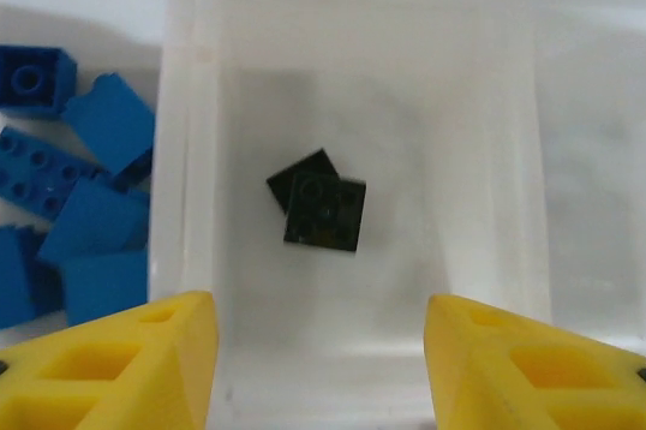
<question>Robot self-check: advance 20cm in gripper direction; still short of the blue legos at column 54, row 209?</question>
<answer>No</answer>
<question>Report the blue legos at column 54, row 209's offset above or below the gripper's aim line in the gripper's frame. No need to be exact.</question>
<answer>Down 5cm</answer>
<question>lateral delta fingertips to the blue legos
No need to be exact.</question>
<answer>Left 12cm</answer>
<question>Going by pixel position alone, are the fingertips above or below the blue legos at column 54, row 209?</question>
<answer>Below</answer>
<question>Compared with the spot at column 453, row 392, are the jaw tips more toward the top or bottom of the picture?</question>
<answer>Top</answer>
